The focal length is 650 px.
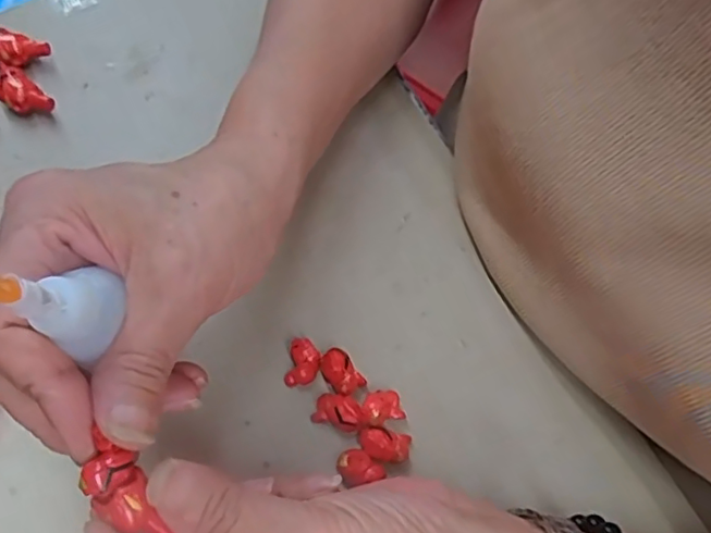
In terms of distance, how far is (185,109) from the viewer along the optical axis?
1.116 ft

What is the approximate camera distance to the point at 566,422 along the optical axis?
0.944 ft

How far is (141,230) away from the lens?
0.18 meters

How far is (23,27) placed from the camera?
34.1cm

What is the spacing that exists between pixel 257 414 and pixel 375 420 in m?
0.05

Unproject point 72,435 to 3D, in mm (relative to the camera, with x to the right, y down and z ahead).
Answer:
(-80, 48, 171)

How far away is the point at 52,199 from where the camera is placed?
0.585 ft

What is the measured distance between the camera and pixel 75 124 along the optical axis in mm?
326

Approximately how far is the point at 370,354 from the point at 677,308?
12.1 centimetres

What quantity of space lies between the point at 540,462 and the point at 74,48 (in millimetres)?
307

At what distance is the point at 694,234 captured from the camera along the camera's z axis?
225 millimetres

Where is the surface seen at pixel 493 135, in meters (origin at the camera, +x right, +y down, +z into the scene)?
(0.055, -0.052, 0.280)

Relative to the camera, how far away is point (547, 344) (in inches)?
11.68

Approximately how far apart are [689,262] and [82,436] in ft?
0.66

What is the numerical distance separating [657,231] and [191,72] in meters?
0.24

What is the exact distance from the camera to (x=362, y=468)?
0.26m

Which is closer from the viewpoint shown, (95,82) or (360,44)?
(360,44)

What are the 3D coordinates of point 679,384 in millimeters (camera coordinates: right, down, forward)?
(112, 43, 235)

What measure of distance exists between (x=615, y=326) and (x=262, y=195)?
141 millimetres
